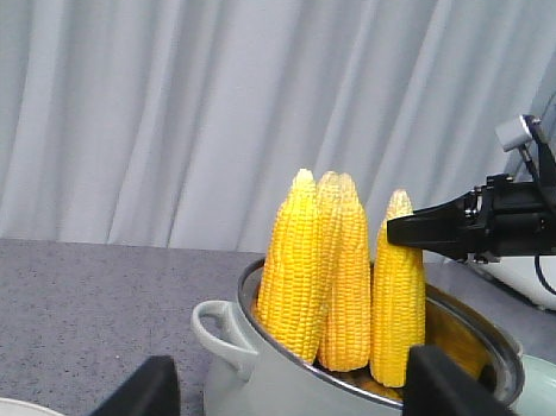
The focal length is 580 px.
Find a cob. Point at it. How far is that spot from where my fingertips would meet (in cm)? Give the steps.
Where the fingertips would meet: at (289, 394), depth ≈ 12.0 cm
Cob: at (397, 276), depth ≈ 53.3 cm
Ahead = object depth - fingertip depth = 53.3 - 12.0 = 41.3 cm
Right of the fingertips ≈ 10.0 cm
Down from the fingertips ≈ -0.5 cm
Straight-line distance = √(ahead² + right² + down²) = √(41.3² + 10.0² + (-0.5)²) = 42.5 cm
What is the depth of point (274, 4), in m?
0.730
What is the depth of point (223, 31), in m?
0.736
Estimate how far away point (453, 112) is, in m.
0.941
